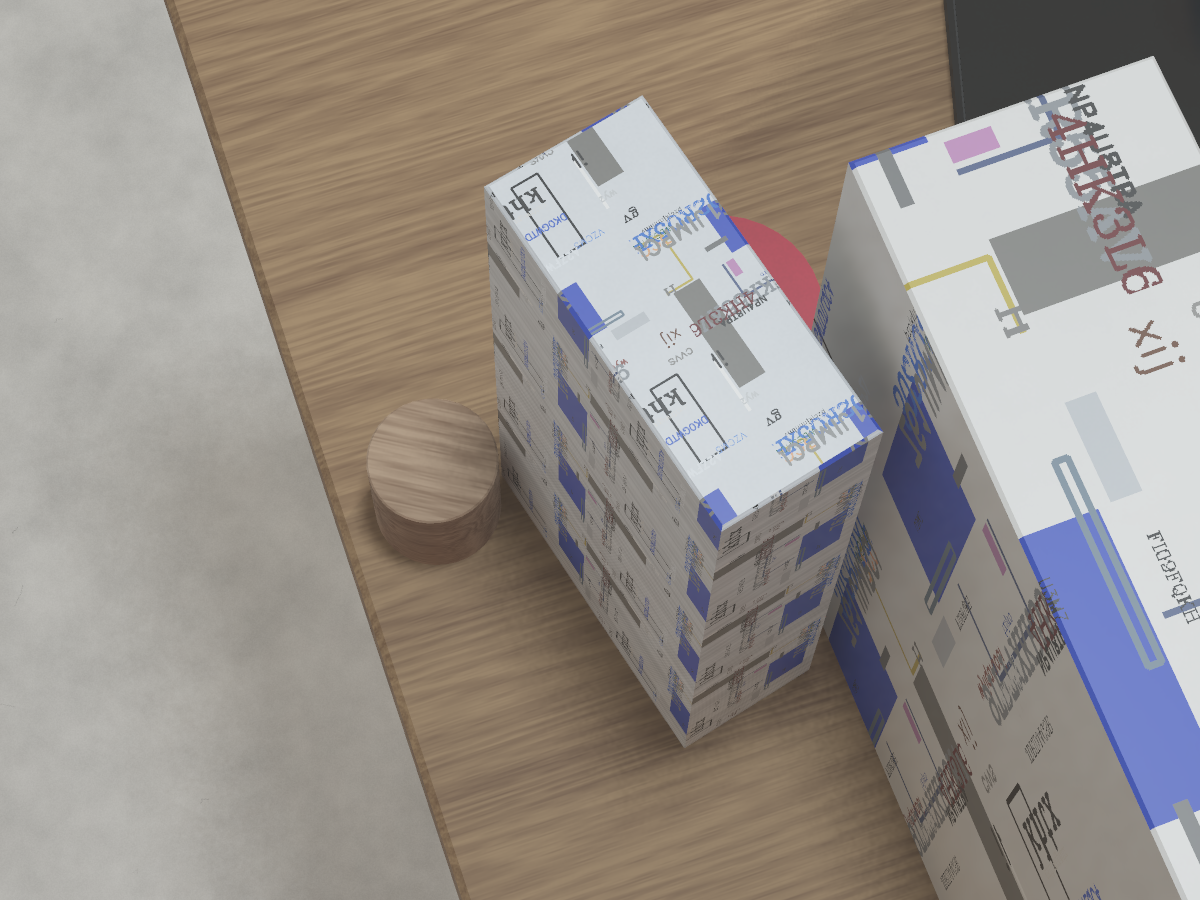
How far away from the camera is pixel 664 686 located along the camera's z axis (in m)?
0.70

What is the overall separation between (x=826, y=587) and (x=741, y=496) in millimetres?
105

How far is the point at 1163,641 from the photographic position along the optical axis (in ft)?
1.68

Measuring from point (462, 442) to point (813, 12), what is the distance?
0.555 ft

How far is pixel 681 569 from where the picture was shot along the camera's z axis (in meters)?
0.60

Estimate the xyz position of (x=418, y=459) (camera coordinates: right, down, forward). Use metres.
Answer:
(-0.044, 0.002, 0.706)

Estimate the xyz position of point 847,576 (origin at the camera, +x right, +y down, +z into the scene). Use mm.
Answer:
(58, 30, 678)

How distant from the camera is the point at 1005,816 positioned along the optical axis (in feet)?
1.99

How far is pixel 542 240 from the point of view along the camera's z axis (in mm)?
569

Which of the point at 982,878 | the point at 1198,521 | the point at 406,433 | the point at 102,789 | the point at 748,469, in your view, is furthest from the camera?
the point at 102,789

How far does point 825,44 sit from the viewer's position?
2.574 ft

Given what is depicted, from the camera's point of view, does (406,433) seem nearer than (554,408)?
No

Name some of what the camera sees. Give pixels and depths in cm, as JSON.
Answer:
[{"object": "box", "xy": [669, 418], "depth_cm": 55.7}]

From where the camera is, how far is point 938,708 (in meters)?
0.63

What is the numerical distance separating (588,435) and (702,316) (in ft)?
0.20

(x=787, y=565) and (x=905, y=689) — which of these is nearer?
(x=787, y=565)

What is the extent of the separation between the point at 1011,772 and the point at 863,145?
23.9cm

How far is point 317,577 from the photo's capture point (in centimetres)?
161.2
